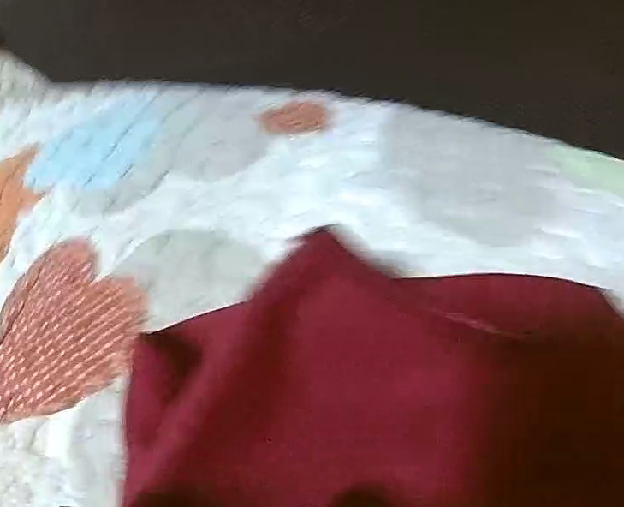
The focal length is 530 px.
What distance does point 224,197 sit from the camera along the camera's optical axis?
0.251 meters

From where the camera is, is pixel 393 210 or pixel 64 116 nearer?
pixel 393 210

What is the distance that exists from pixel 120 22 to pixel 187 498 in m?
0.328

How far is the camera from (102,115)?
0.326m

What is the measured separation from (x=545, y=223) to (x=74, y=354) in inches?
8.47

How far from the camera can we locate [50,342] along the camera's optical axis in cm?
21.3

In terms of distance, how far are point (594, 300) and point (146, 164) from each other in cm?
22.5

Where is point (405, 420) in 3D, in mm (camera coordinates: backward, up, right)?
(-146, -46, 28)

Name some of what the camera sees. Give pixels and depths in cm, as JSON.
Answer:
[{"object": "garment", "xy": [476, 467], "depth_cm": 13.6}]

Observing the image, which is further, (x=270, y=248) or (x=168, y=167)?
(x=168, y=167)

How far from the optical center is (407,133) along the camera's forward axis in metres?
0.274

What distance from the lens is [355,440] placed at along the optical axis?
143mm

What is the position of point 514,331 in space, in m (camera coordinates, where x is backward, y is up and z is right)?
(-0.168, -0.022, 0.069)

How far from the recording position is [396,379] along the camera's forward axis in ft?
0.502

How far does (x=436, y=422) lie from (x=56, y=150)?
27.7 cm

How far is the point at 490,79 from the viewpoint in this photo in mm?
267

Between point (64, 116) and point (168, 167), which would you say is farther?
point (64, 116)

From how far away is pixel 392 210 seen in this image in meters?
0.233
